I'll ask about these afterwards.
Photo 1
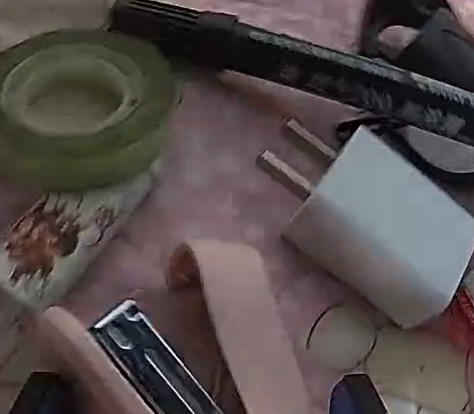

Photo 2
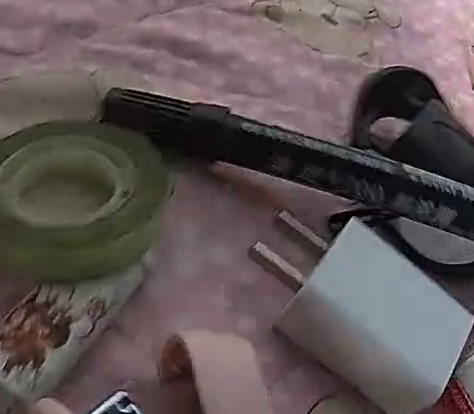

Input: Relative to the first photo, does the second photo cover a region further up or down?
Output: up
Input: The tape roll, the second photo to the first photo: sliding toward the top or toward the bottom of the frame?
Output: toward the top
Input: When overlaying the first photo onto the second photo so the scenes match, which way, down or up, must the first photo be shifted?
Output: down
